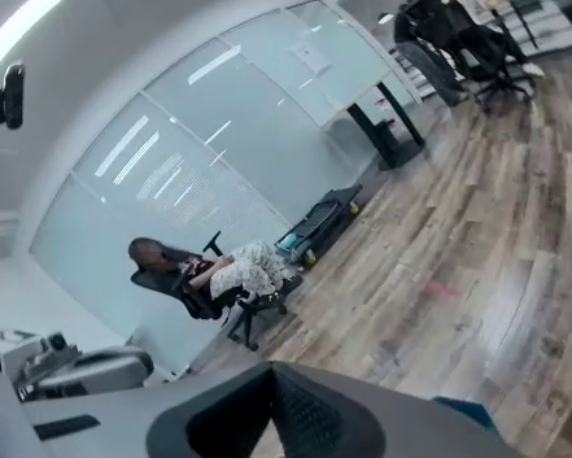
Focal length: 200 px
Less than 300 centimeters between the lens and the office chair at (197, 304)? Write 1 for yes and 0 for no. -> 1
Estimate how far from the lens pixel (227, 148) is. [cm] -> About 195.7 centimeters.
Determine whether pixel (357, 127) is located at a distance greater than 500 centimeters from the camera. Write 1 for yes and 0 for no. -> 0
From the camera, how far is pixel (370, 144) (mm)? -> About 2539 millimeters.
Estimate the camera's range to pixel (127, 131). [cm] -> About 163.3 centimeters.
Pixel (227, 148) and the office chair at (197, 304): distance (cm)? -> About 153.7 centimeters.
